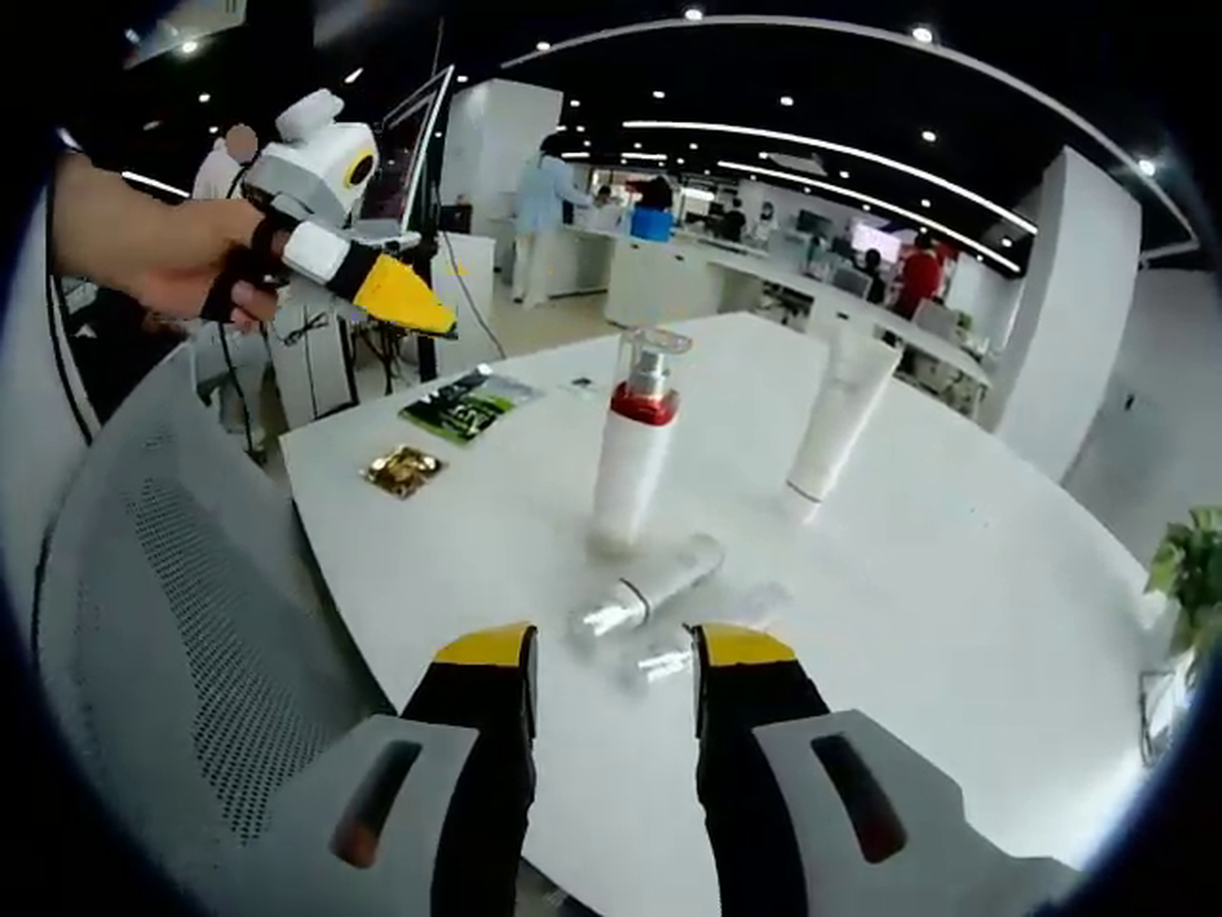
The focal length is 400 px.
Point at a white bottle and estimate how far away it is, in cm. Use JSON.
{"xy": [642, 411], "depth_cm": 23.1}
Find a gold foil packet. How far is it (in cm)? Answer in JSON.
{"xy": [405, 469], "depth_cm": 33.9}
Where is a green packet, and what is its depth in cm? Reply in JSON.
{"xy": [455, 411], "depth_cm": 43.1}
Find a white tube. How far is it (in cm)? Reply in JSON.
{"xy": [863, 363], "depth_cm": 27.1}
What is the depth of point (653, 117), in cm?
404.4
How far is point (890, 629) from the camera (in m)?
0.253
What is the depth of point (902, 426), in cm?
60.6
